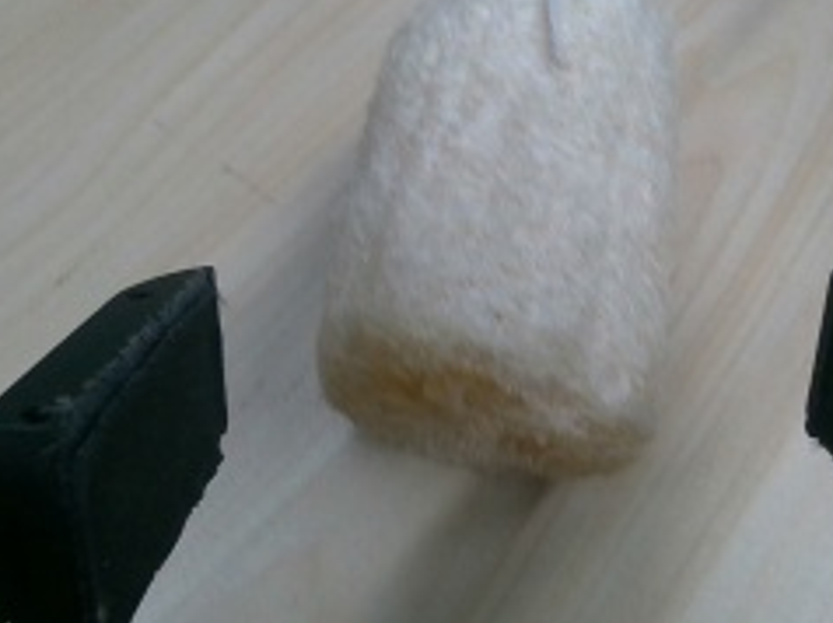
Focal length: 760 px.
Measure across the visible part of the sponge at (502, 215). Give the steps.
Actual size ≈ 5.6 cm
Endpoints: (352, 191), (670, 242)
Size in the image = √((670 - 352)² + (242 - 191)²) = 322 px
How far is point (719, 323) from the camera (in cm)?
17.4
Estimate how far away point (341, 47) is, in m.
0.217
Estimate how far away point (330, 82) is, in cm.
21.1
